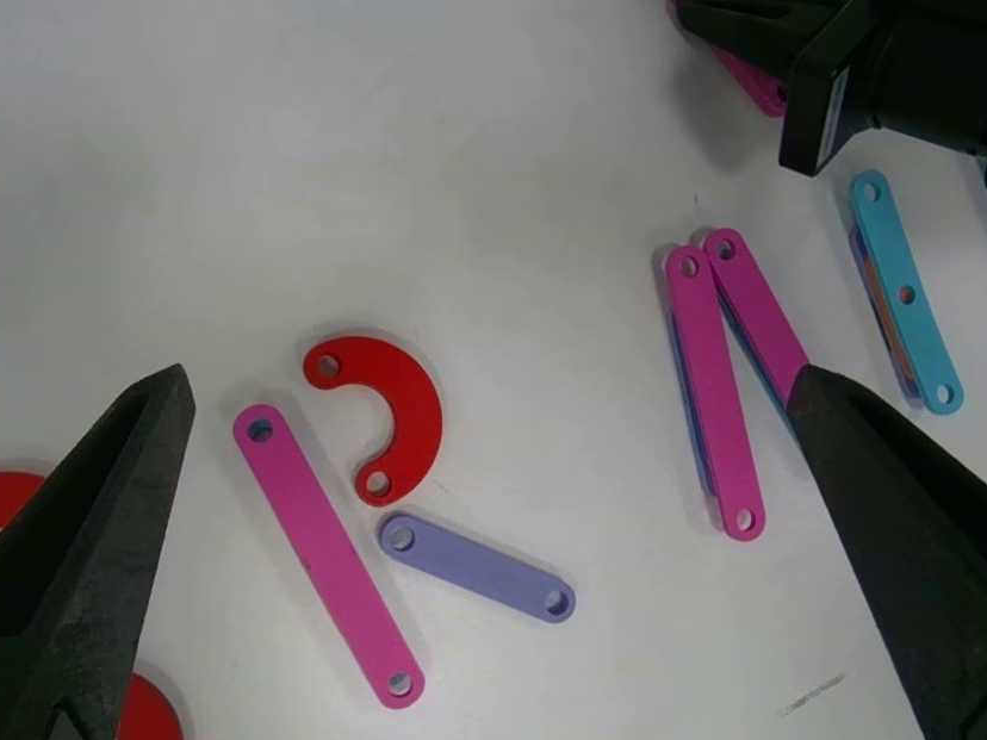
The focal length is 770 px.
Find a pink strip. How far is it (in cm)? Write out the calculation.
Position in the image: (261, 433)
Edges: (248, 409), (408, 704)
Size in pixels = sqrt((408 - 248)^2 + (704 - 409)^2) = 336 px
Real size: about 13.1 cm
Distance = focal length * real size / size in pixels = 770 * 13.1 / 336 = 30.0 cm
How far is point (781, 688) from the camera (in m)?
0.35
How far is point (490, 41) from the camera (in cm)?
32.2
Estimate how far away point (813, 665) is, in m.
0.35
